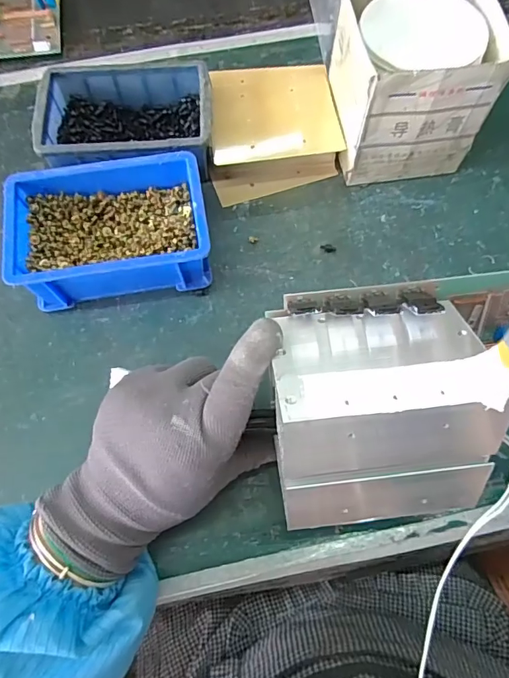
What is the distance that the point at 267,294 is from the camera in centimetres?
36.9

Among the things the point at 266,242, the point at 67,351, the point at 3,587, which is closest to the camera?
the point at 3,587

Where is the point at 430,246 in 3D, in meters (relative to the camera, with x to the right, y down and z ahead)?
(0.151, -0.080, 0.384)

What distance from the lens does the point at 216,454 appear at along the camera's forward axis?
23.7 centimetres

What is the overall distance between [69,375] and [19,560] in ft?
0.456

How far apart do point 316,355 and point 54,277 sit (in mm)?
196

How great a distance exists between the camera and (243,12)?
0.501 meters

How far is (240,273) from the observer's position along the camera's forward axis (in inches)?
14.76

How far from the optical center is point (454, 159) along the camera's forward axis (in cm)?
39.3

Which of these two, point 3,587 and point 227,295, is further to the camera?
point 227,295

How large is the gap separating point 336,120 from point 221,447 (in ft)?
1.002

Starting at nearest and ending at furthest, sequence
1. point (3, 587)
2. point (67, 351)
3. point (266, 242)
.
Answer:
point (3, 587) < point (67, 351) < point (266, 242)

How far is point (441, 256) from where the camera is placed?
38.0 cm

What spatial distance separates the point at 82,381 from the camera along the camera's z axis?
343mm

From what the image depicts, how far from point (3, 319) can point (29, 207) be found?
9.2 centimetres

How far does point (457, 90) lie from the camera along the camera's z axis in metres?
0.322

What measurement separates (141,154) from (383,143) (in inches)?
7.75

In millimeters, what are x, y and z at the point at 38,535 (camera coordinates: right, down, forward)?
(-121, 110, 250)

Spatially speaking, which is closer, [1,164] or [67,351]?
[67,351]

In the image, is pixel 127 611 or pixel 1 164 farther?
pixel 1 164

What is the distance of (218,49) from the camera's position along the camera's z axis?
0.474 m

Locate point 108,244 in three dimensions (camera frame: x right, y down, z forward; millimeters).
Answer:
(-117, -75, 358)
